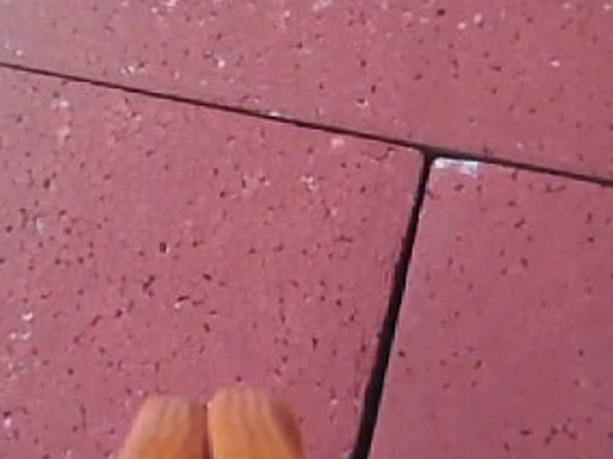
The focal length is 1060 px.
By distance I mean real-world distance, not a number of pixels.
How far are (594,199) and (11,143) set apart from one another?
5.85 inches

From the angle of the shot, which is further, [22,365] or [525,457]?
[22,365]

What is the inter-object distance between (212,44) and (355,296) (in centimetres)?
7.5

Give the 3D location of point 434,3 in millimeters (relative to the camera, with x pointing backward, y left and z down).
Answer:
(-265, -32, -56)

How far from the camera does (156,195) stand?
271mm

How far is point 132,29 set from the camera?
0.914 ft

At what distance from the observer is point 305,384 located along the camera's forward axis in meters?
0.257

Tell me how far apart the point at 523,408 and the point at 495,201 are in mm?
48

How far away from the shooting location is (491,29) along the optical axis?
26.1 cm

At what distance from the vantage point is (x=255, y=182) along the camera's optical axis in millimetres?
266

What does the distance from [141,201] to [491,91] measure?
91 mm

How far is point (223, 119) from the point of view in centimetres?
27.0

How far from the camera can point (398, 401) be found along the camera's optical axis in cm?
25.2

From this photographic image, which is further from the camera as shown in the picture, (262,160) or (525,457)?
(262,160)

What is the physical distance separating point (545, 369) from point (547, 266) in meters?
0.024

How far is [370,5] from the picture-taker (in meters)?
0.268

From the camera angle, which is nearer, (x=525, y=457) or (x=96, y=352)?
(x=525, y=457)

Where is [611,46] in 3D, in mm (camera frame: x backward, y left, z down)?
(-256, -71, -43)

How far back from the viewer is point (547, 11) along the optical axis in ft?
0.852

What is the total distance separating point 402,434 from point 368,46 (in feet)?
0.311

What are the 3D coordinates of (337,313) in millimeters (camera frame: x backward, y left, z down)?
(-258, -7, 20)
